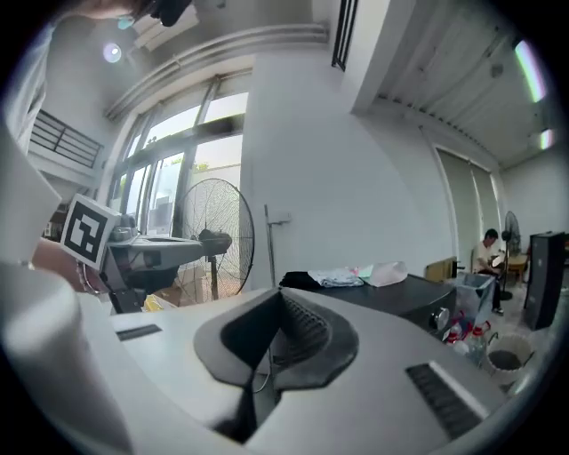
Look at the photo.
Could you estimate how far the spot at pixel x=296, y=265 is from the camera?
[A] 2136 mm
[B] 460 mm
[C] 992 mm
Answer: [C] 992 mm
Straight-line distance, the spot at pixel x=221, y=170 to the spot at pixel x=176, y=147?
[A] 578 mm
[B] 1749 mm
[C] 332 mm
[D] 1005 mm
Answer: [D] 1005 mm
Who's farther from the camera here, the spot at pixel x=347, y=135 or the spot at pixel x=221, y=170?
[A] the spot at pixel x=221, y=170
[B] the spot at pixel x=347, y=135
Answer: [A] the spot at pixel x=221, y=170
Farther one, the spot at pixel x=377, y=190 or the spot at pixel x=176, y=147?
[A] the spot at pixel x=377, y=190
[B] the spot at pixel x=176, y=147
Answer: [B] the spot at pixel x=176, y=147
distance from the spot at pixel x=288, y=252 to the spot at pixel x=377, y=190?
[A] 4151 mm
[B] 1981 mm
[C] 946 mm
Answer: [C] 946 mm
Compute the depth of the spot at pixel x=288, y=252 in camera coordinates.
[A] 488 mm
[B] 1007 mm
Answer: [B] 1007 mm
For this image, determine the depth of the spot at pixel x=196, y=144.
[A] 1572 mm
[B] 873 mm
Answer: [A] 1572 mm
